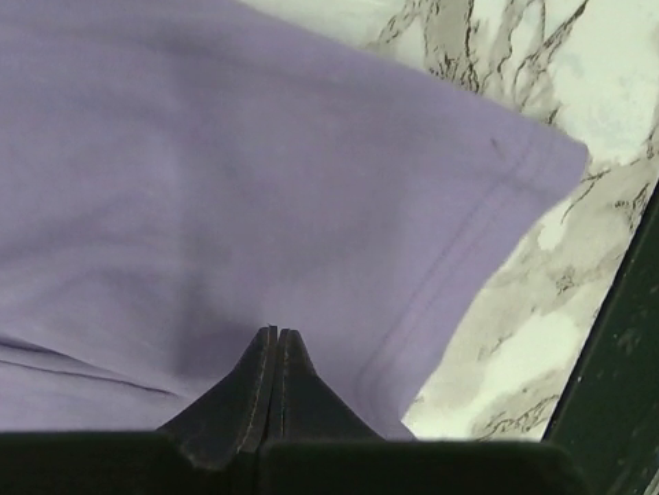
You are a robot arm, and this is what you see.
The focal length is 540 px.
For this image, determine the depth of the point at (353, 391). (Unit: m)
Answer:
Approximately 0.201 m.
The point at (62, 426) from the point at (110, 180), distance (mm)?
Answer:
Approximately 98 mm.
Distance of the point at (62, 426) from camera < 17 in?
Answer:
Yes.
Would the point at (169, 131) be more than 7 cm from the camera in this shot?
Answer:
Yes.
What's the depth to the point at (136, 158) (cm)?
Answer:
Approximately 15.4 cm.
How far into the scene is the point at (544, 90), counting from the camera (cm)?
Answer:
Approximately 16.6 cm.
